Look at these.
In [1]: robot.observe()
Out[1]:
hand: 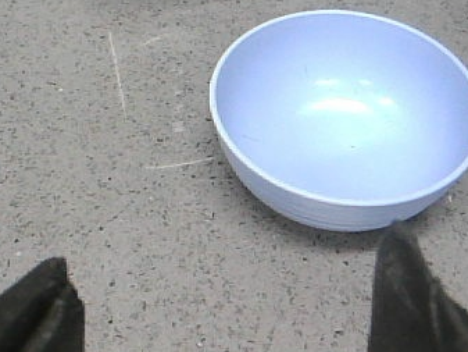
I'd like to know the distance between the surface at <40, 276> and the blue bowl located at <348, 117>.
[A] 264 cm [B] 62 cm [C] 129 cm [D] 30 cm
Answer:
D
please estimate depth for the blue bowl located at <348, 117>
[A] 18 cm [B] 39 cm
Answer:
B
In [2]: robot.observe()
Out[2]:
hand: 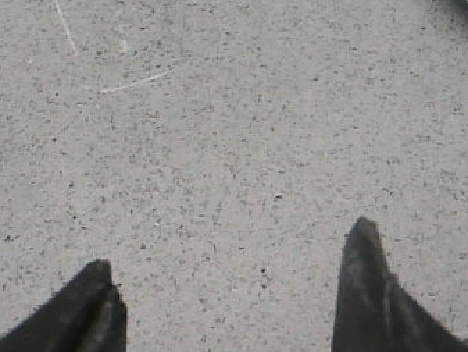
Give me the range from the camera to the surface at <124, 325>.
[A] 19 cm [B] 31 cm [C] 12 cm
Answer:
C
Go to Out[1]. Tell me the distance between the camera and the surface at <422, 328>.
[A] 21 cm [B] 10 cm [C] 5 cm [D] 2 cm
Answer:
B
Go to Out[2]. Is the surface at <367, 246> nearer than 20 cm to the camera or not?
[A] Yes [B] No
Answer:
A
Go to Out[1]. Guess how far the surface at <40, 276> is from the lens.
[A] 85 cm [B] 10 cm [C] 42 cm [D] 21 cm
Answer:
B
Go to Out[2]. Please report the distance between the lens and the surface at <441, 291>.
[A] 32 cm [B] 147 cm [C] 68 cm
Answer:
A
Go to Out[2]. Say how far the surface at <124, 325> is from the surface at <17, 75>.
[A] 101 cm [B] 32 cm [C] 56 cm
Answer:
B
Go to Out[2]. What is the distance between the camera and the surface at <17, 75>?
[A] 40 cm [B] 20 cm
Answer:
A
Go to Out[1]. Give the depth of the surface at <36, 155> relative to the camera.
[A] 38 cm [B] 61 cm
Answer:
A
